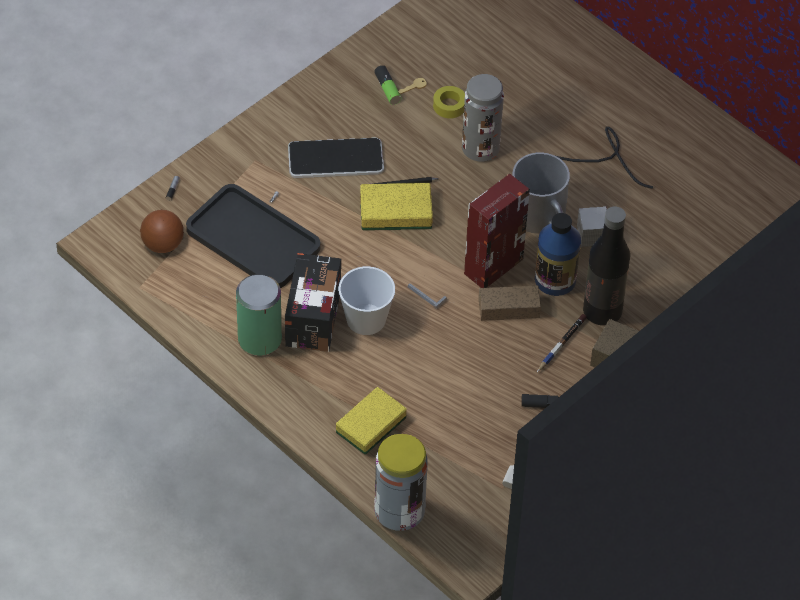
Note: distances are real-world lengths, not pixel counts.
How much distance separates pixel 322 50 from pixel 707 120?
1.418 m

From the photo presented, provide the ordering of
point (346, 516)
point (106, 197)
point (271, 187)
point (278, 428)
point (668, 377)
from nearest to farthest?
point (668, 377) → point (278, 428) → point (271, 187) → point (346, 516) → point (106, 197)

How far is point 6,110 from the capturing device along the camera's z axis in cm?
556.0

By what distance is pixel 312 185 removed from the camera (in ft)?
14.238

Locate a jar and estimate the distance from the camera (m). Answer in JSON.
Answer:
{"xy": [400, 482], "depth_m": 3.850}

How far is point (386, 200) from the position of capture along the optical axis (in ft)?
14.063

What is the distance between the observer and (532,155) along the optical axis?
427.0cm

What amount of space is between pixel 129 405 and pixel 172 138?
65.4 centimetres

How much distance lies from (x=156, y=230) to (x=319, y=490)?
3.172ft

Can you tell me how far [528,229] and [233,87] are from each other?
4.804 ft

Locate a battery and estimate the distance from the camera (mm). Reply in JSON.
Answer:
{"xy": [387, 85], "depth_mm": 4443}

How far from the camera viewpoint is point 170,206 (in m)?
4.308

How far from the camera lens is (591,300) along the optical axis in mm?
4151

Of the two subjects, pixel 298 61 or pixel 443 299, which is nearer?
pixel 443 299

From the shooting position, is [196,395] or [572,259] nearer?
[572,259]

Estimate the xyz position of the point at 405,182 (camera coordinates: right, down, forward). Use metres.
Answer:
(0.009, -0.185, 4.337)

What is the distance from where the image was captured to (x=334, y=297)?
4120mm

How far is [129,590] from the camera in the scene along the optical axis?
4889mm

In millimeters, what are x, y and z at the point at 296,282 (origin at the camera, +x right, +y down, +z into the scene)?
(-155, -26, 4123)
